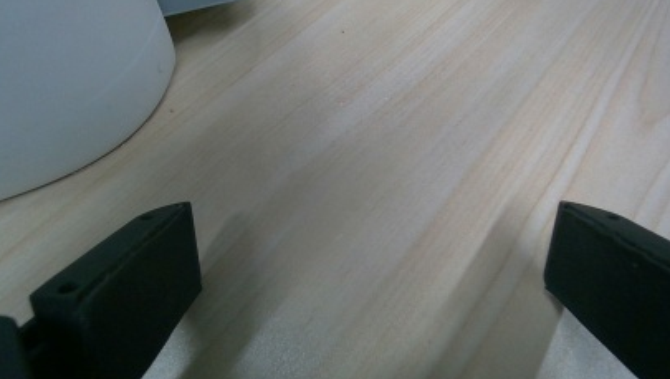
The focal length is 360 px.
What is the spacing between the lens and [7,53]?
77mm

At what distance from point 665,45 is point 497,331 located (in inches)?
5.31

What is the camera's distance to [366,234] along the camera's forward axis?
0.339 ft

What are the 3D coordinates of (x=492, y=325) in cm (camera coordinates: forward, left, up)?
(9.2, -4.1, -3.5)

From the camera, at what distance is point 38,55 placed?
3.17 inches

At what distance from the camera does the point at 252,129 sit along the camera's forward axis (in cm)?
12.0

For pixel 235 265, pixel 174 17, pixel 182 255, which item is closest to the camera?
pixel 182 255

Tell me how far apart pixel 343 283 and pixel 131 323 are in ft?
0.169

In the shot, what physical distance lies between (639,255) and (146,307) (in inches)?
3.42

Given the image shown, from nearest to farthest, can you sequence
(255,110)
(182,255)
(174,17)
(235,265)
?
(182,255), (235,265), (255,110), (174,17)

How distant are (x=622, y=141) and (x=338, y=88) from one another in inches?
3.82

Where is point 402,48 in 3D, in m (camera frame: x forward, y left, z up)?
(0.138, -0.026, 0.054)

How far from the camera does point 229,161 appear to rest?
115 millimetres

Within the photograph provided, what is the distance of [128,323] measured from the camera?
6.1 centimetres

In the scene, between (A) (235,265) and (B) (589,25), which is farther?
(B) (589,25)

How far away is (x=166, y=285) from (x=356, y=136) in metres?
0.073

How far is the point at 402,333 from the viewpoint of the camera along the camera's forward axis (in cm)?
9.1

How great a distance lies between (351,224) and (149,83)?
7.8 centimetres

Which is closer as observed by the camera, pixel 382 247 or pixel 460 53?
pixel 382 247

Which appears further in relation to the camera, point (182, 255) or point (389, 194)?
point (389, 194)

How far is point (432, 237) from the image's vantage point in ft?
0.338

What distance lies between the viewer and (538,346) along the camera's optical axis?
9.0cm

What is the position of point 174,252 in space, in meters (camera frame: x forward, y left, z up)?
(0.074, 0.033, -0.013)
